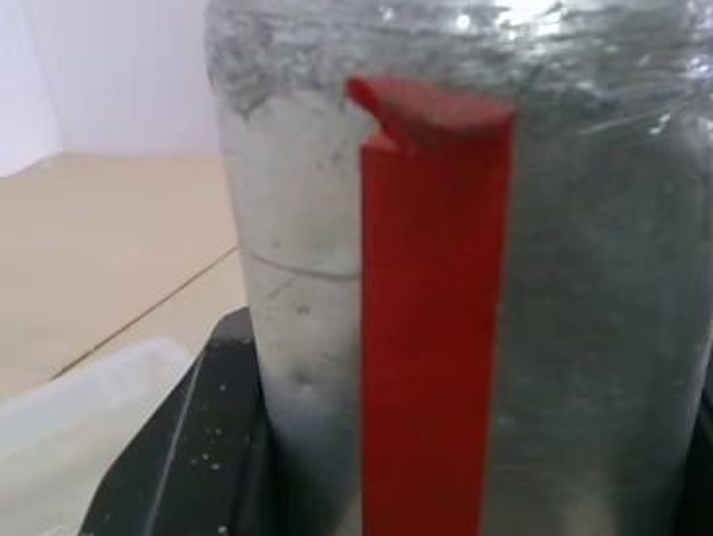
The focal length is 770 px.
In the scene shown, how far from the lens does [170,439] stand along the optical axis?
68 mm

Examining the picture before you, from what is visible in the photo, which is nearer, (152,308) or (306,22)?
(306,22)

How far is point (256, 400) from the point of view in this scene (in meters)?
0.071

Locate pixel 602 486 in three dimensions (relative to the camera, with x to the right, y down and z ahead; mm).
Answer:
(20, 18, 63)

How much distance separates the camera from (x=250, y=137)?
0.202ft

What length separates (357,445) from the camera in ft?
0.211

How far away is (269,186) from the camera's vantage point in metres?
0.061

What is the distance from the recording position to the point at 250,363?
0.247ft

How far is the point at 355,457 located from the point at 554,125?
0.031 meters

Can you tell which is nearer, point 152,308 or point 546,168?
point 546,168

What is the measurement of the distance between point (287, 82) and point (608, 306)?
2.9 cm

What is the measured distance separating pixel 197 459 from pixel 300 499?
1.1cm

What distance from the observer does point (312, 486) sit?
68mm

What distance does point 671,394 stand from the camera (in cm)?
6.2

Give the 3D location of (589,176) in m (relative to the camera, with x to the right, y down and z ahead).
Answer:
(0.017, -0.007, 0.055)

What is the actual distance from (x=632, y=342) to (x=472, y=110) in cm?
2.1

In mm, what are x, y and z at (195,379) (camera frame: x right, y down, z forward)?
(-15, 11, 74)

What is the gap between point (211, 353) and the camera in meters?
0.077

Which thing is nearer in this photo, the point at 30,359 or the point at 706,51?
the point at 706,51

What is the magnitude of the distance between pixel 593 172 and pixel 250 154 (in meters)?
0.027
